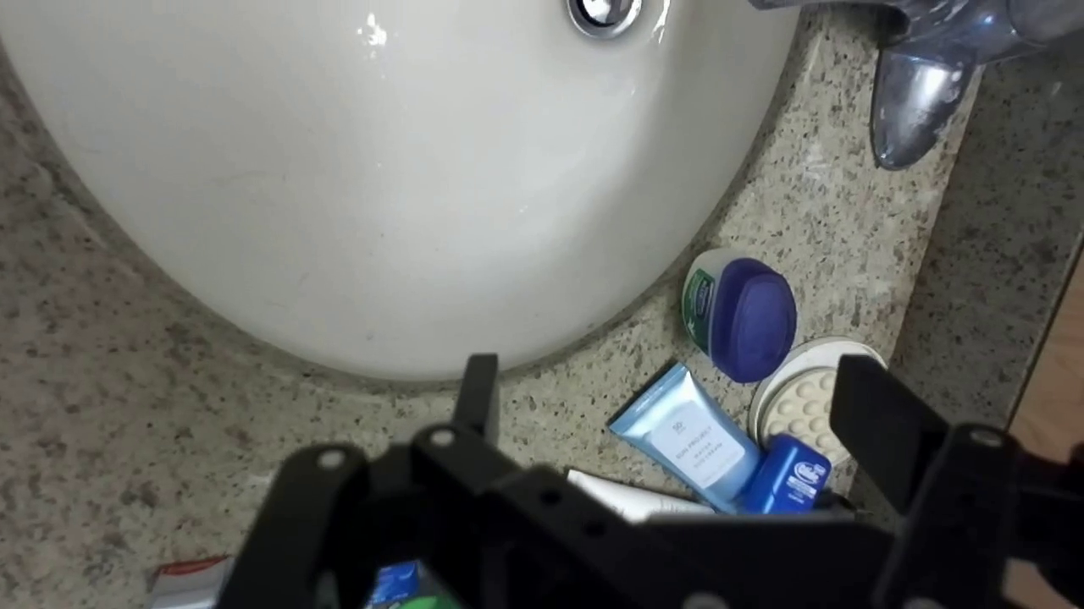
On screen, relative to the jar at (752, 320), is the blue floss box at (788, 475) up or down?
down

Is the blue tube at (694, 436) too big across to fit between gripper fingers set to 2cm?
yes

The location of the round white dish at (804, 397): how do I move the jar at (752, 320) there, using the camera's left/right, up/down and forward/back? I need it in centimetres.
right by 5.4, down by 4.5 and forward by 7.4

